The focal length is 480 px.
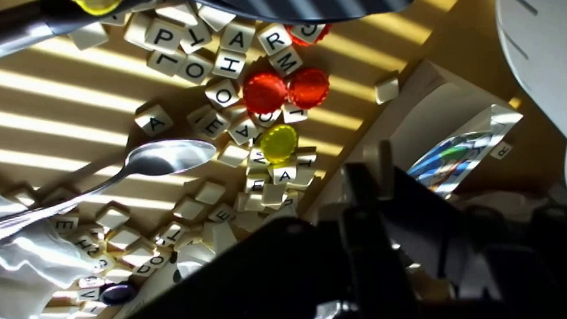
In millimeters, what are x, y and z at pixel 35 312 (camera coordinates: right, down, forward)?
(-195, 120, 386)

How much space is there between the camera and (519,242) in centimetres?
11.5

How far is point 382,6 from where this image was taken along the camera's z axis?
24.6 cm

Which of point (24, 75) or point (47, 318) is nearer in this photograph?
point (24, 75)

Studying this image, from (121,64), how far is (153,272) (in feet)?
0.68

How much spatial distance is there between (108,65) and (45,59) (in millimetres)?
34

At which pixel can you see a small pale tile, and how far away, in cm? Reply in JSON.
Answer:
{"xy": [385, 168], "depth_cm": 15.5}

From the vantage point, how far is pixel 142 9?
0.27 metres

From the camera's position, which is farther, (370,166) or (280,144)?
(280,144)

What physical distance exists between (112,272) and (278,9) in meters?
0.27

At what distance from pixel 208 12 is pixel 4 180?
0.577 ft

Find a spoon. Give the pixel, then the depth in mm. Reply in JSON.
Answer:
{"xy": [165, 158], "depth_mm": 339}

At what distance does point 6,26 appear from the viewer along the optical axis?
0.22 meters

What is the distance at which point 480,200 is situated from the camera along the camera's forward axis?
0.53 meters

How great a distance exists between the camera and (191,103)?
0.32 meters

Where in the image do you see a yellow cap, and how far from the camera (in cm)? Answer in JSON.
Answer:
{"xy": [279, 143], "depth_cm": 36.4}

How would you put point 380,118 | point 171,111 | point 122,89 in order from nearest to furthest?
1. point 122,89
2. point 171,111
3. point 380,118

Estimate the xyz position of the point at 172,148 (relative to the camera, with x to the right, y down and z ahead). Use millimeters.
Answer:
(-76, -8, 330)

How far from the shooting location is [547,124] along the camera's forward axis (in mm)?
481

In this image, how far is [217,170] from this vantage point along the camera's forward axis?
14.71 inches
